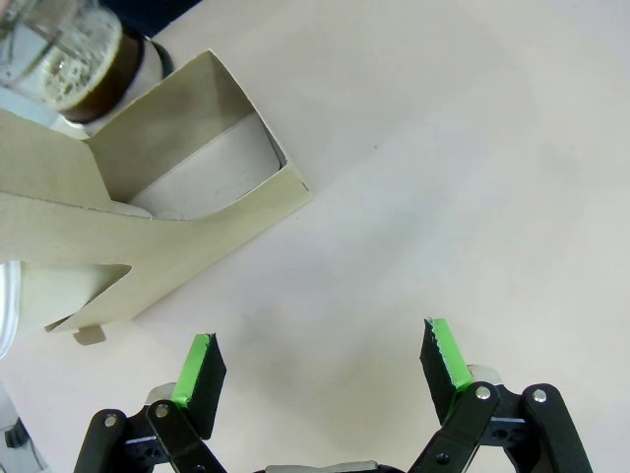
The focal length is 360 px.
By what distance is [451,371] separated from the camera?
99mm

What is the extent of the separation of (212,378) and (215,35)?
28.3 centimetres

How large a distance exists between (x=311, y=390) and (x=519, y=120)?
0.827ft

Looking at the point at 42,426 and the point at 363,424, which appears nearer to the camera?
the point at 363,424

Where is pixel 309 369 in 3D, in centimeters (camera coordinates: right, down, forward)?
(-0.4, 8.9, 23.9)

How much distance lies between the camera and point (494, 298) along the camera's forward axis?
0.224 meters

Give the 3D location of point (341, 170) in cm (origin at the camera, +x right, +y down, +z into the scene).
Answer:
(1.8, -5.0, 24.7)

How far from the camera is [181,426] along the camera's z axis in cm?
8.2

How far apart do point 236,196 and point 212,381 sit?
0.536ft

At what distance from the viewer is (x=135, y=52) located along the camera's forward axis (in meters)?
0.209

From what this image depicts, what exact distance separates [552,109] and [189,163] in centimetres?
29.3

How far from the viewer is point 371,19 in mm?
253

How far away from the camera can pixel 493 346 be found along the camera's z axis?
0.221m

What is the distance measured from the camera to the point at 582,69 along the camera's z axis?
222mm

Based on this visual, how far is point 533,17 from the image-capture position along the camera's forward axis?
0.232 m

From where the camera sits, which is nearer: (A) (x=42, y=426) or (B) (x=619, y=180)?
(B) (x=619, y=180)

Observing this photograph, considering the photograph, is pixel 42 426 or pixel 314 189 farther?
pixel 42 426

